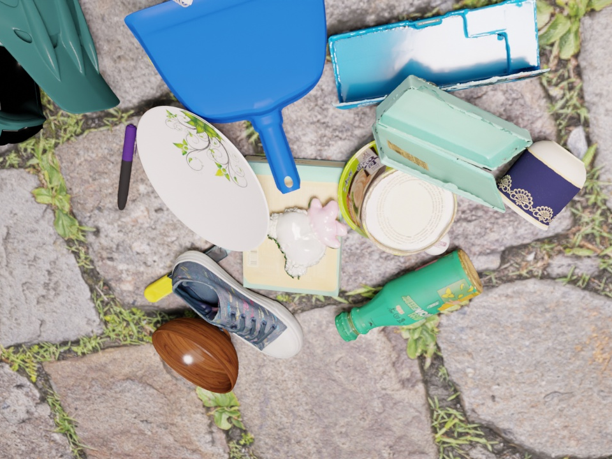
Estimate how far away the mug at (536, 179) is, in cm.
73.2
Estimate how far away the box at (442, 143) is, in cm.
66.0
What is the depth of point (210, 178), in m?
0.777
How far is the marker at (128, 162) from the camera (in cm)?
85.7
